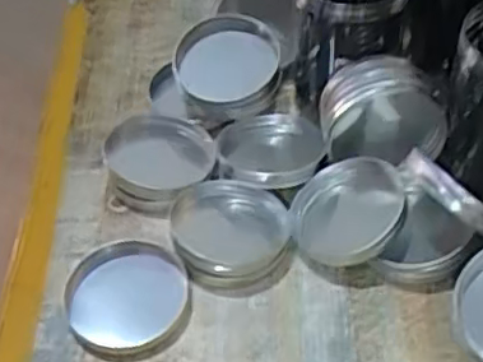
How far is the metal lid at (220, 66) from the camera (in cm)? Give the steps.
Edges: (173, 60), (281, 60)
True span ≈ 10.4 cm
Span in pixels = 281 − 173 = 108 px
Focal length ≈ 790 px
Distance from the camera = focal length × true span ÷ span in pixels = 790 × 10.4 ÷ 108 = 76.1 cm
